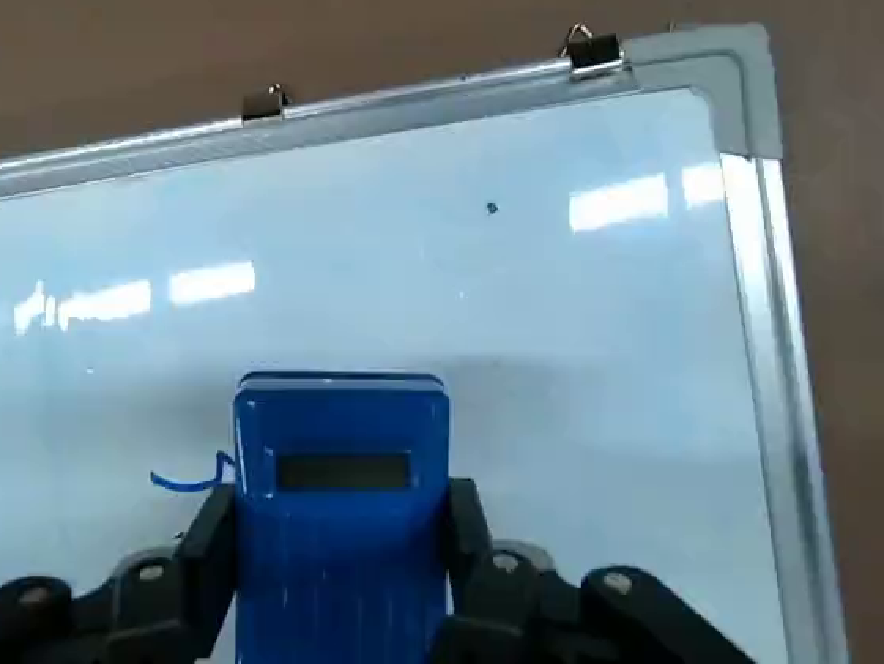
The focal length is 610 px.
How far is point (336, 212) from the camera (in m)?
0.228
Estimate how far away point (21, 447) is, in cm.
25.1
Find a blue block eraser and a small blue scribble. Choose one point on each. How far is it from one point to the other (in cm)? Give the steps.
Blue block eraser: at (342, 451), depth ~ 14.1 cm
Small blue scribble: at (219, 459), depth ~ 23.5 cm
Offset in the image plane ~ 6.1 cm
Depth offset = 23.5 - 14.1 = 9.4 cm
Total distance = sqrt(offset in the image plane**2 + depth offset**2) = sqrt(6.1**2 + 9.4**2) = 11.2 cm
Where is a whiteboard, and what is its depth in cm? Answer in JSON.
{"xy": [534, 257], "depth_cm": 21.4}
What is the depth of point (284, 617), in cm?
13.9
